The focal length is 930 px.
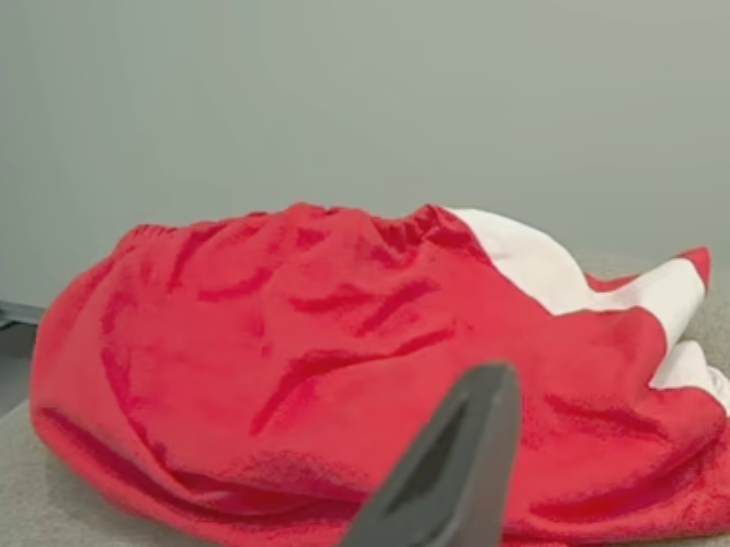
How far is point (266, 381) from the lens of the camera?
0.33 meters

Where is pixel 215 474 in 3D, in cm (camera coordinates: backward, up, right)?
(-28.2, -5.7, -4.0)

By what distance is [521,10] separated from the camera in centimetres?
73.9

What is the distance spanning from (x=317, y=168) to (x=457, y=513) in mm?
797

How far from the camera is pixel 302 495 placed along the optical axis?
0.28 m

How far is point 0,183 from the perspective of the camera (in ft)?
3.33

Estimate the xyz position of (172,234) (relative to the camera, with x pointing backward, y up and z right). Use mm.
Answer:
(-406, 14, -71)

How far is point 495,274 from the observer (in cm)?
41.9

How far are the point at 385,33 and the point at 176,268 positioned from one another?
451 mm

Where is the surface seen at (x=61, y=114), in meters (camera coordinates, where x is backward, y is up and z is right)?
(-0.953, 0.139, -0.256)

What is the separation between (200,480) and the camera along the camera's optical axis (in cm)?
29.1

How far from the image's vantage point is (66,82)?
0.94 metres

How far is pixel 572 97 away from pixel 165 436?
535 mm

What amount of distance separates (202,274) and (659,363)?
0.19 metres

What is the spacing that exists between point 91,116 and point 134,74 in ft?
0.21

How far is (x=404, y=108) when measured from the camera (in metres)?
0.81

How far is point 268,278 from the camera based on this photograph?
0.39 m

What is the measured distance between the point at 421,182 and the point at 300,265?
1.513 feet
